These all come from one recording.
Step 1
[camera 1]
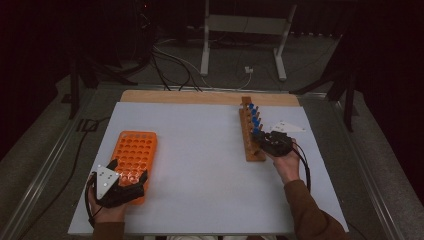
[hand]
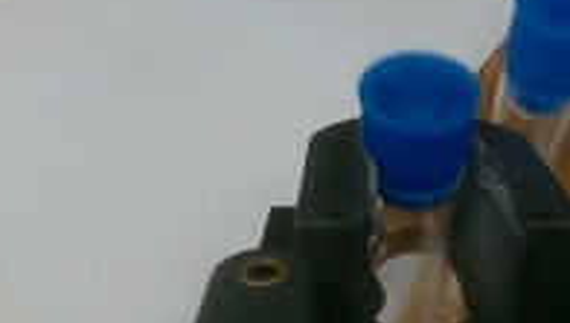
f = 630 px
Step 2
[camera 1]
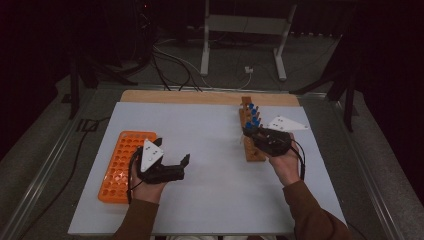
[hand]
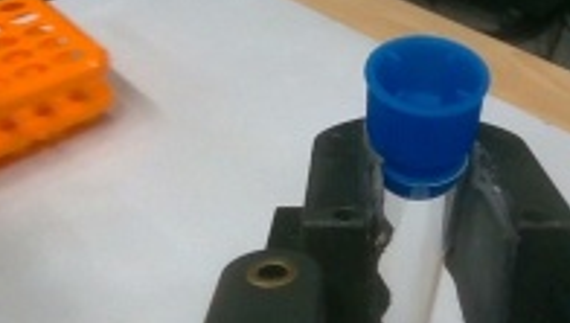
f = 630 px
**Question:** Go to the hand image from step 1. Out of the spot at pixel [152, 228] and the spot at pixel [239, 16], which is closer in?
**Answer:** the spot at pixel [152, 228]

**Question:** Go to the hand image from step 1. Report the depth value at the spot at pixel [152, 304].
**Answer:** 215 millimetres

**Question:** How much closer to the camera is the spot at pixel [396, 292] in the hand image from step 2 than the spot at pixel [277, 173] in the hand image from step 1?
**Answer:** 153 millimetres

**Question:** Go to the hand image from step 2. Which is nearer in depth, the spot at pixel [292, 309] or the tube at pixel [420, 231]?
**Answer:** the spot at pixel [292, 309]

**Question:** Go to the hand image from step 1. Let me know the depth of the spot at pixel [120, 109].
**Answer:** 287 millimetres

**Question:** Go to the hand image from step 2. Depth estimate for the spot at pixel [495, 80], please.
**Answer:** 466 millimetres

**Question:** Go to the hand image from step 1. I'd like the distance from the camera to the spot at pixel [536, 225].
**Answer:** 70 millimetres

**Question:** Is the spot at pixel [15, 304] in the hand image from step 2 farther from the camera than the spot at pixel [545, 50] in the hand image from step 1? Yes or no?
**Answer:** yes

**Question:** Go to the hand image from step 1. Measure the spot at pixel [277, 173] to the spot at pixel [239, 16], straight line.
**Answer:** 113 millimetres

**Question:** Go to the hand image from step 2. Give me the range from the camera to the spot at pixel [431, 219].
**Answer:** 87 millimetres

